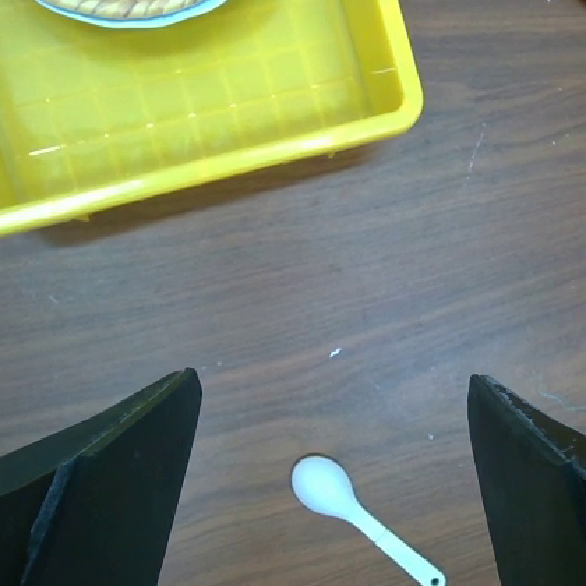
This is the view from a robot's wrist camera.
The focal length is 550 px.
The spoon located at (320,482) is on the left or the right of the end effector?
left

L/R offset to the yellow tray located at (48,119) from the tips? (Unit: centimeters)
17.4 centimeters to the left

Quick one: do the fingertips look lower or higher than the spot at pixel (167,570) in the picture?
higher

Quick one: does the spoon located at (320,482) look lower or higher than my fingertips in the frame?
lower

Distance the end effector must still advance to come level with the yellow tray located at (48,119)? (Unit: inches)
approx. 8.2 inches

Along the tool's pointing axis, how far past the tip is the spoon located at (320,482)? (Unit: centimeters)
approx. 6.3 centimeters

